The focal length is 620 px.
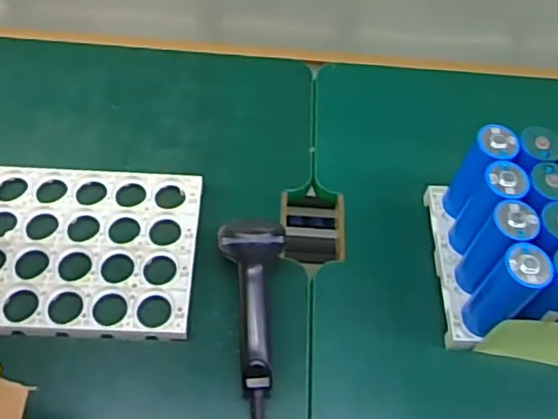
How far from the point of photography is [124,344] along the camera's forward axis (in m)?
0.61

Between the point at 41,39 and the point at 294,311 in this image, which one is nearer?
the point at 294,311

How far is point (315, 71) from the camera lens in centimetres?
80.8

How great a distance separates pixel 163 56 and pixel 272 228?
1.057 ft

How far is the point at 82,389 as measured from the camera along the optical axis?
598 mm

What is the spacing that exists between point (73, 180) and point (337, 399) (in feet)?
1.18

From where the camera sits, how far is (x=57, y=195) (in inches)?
26.55

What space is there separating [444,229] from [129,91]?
1.355 ft

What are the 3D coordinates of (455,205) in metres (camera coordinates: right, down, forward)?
(0.190, -0.005, 0.671)

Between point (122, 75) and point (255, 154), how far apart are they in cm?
20.3

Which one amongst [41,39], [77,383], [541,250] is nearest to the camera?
[541,250]

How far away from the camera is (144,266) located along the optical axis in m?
0.64

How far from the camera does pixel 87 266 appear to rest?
0.63 metres

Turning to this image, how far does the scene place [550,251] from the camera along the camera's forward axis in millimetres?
528

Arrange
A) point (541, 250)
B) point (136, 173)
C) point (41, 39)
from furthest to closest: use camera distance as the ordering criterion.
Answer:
point (41, 39) > point (136, 173) > point (541, 250)

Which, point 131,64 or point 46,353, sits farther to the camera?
point 131,64

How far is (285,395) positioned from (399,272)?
181 mm

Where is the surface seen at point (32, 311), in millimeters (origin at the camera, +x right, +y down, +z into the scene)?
(-235, 96, 606)

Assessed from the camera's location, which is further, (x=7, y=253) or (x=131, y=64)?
(x=131, y=64)

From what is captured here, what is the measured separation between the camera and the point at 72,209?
26.12 inches

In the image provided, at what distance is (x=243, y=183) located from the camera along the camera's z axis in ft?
2.37

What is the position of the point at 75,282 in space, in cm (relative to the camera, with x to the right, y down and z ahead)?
(-19.9, 7.0, 62.0)

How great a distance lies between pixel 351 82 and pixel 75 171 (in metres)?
0.37
